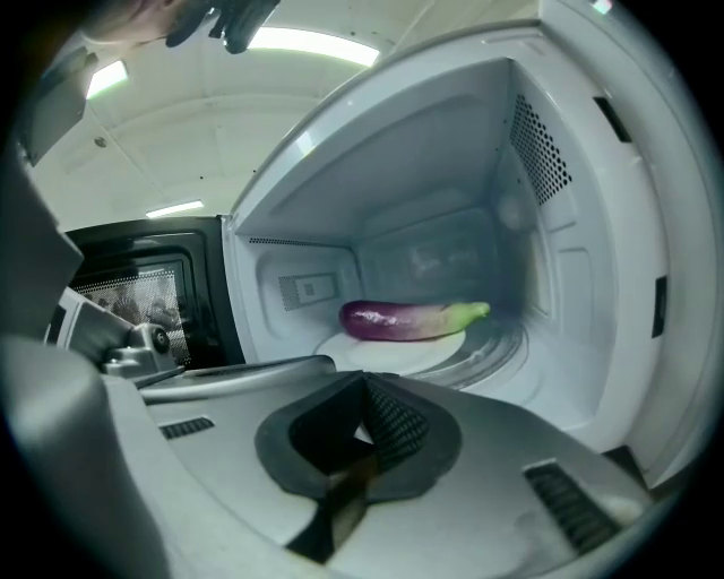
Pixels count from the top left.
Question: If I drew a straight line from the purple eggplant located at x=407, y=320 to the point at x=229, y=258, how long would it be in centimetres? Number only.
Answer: 21.1

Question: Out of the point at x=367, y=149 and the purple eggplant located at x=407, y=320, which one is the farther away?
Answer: purple eggplant located at x=407, y=320

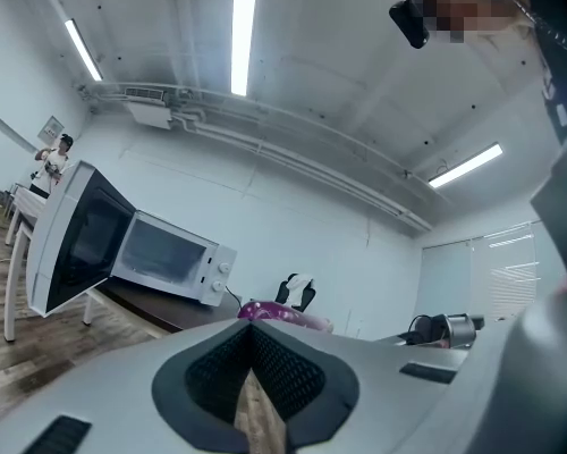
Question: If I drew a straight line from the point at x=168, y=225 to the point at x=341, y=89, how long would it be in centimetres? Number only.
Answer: 301.4

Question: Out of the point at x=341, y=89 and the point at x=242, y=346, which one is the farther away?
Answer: point at x=341, y=89

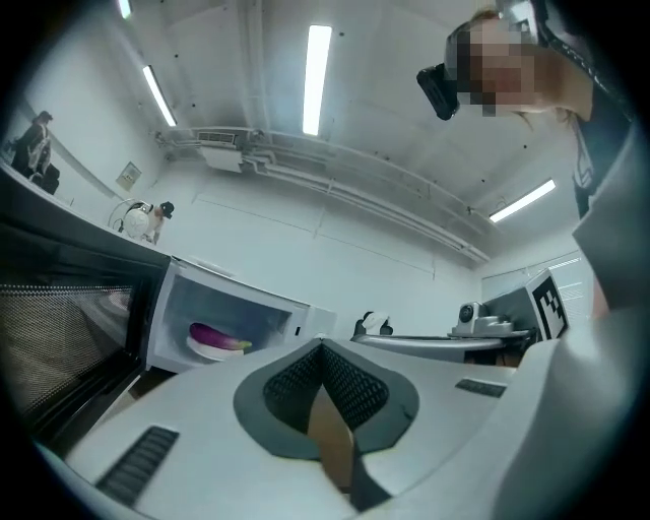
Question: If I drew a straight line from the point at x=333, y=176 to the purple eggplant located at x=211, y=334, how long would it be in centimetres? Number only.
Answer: 286.0

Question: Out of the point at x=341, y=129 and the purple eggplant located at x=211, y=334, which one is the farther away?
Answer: point at x=341, y=129

